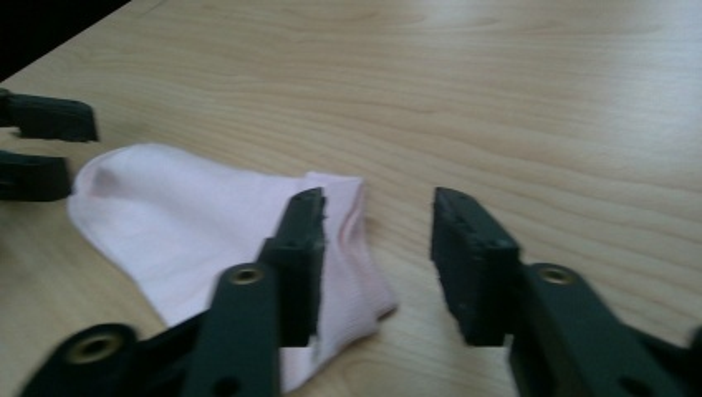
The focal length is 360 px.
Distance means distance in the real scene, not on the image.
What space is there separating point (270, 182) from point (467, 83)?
0.120m

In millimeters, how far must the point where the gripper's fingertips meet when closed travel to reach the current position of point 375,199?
51

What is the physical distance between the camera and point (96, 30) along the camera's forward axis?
425 mm

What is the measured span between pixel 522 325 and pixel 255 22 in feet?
1.099

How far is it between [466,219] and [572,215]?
0.081 metres

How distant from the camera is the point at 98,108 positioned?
0.959ft

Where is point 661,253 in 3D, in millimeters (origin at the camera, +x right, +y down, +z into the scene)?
(104, 19, 120)

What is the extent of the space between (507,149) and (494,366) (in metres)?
0.094

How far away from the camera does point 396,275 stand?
138 mm

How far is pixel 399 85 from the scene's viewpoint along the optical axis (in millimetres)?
212

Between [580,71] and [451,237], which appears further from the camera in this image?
[580,71]

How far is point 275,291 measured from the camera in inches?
2.58

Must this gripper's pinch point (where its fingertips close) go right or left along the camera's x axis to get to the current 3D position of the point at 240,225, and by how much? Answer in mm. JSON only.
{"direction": "left", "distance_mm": 56}

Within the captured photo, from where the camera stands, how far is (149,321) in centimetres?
14.7

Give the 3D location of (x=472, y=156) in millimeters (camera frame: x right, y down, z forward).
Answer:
(56, -19, 165)

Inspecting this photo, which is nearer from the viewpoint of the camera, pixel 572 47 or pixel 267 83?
pixel 572 47

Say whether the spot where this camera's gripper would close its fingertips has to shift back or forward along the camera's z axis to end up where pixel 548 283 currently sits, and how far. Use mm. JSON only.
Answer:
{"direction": "back", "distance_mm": 47}

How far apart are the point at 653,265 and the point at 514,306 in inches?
3.23

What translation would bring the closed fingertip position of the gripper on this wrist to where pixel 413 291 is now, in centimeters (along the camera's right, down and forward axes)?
(1.4, 2.8, 2.0)

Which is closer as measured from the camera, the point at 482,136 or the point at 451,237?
the point at 451,237

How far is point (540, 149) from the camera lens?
158mm

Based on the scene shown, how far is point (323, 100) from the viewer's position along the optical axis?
0.221 meters

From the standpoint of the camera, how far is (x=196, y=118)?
245 millimetres

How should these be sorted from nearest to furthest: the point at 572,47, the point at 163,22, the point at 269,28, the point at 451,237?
the point at 451,237 → the point at 572,47 → the point at 269,28 → the point at 163,22

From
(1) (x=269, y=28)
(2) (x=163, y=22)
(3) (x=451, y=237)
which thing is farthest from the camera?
(2) (x=163, y=22)

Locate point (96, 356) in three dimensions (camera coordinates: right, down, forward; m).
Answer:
(-0.037, 0.023, 0.053)
